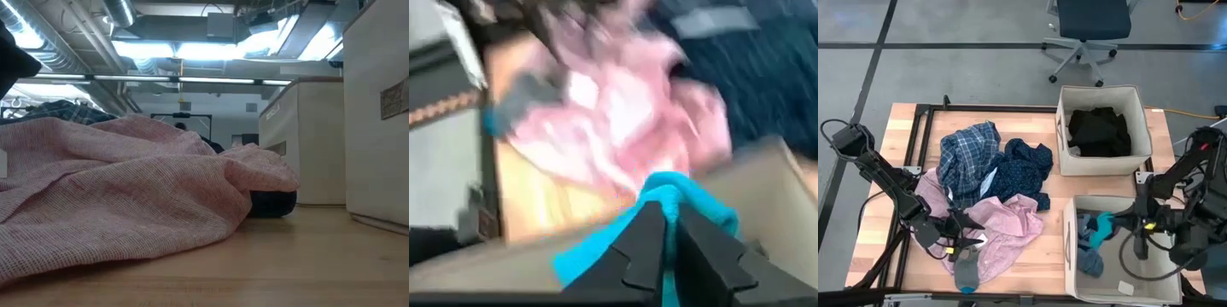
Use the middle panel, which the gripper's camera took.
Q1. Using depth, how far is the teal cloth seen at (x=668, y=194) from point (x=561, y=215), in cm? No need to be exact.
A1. About 39 centimetres.

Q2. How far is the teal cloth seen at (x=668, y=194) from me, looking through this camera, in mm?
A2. About 98 millimetres.

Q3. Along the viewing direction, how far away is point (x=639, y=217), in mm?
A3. About 89 millimetres.

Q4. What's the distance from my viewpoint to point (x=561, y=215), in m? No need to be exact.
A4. About 0.47 metres.

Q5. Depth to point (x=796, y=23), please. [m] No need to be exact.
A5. About 0.42 metres.

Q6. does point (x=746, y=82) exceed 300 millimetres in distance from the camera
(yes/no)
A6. Yes.

